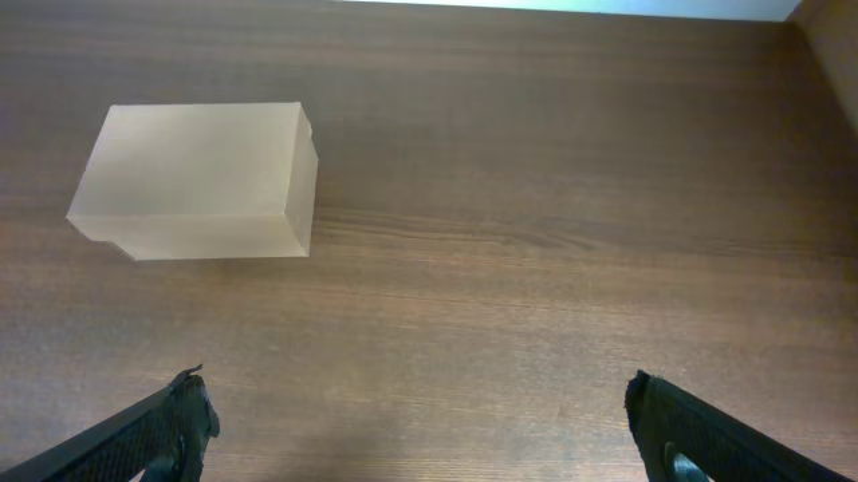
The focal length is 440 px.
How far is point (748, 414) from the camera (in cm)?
41.5
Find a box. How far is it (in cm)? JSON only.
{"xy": [197, 186], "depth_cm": 39.6}
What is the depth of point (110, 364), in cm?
42.6
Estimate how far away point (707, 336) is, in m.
0.448
